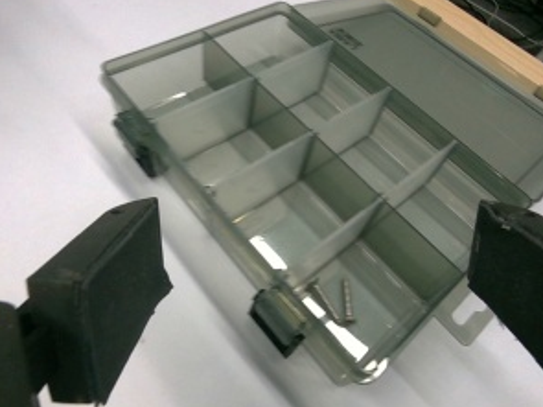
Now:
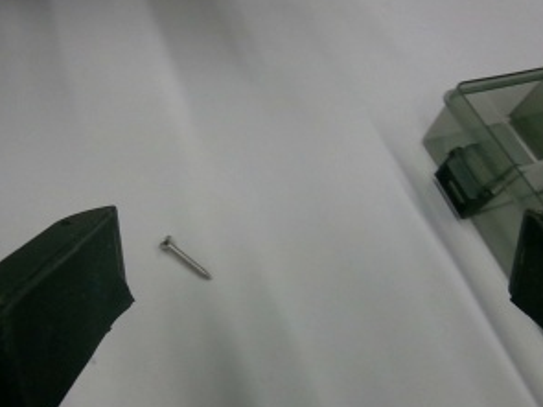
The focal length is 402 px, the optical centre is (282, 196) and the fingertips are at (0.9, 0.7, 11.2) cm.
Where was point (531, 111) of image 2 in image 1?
[216, 74]
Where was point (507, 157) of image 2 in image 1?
[143, 117]
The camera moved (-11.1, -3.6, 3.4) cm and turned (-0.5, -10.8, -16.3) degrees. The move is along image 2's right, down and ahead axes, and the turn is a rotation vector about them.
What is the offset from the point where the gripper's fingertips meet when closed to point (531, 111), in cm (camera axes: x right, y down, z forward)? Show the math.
Same point in image 1: (216, 74)
Lens distortion: small
Without the rotation = (216, 74) rotated by (0.5, 10.8, 16.3) degrees = (328, 68)
Parallax in x = 328 - 531 = -203 px
Pixels from centre = 328 - 282 = 46 px
Depth = (focal length * move right - pixels from centre * move ahead) / parallax = (402 * (-11.1) - 46 * 3.4) / (-203) = (-4462.2 - 156.4) / (-203) = -4618.6 / (-203) = 22.8 cm
Right of the camera = (x - centre x) * depth / focal length = (531 - 282) * 22.8 / 402 = 14.1 cm
Down from the camera = (y - centre y) * depth / focal length = (111 - 196) * 22.8 / 402 = -4.8 cm
Offset = (right, down, depth) - fingertips = (14.1, -4.8, 22.8) - (0.9, 0.7, 11.2) = (13.2, -5.5, 11.6) cm
Between the fingers? no
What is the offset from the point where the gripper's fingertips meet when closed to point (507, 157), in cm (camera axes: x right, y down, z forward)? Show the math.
Same point in image 1: (143, 117)
Lens distortion: small
Without the rotation = (143, 117) rotated by (0.5, 10.8, 16.3) degrees = (249, 93)
Parallax in x = 249 - 507 = -258 px
Pixels from centre = 249 - 282 = -33 px
Depth = (focal length * move right - pixels from centre * move ahead) / parallax = (402 * (-11.1) - (-33) * 3.4) / (-258) = (-4462.2 - (-112.2)) / (-258) = -4350 / (-258) = 16.9 cm
Right of the camera = (x - centre x) * depth / focal length = (507 - 282) * 16.9 / 402 = 9.5 cm
Down from the camera = (y - centre y) * depth / focal length = (157 - 196) * 16.9 / 402 = -1.6 cm
Offset = (right, down, depth) - fingertips = (9.5, -1.6, 16.9) - (0.9, 0.7, 11.2) = (8.6, -2.3, 5.7) cm
Between the fingers? no
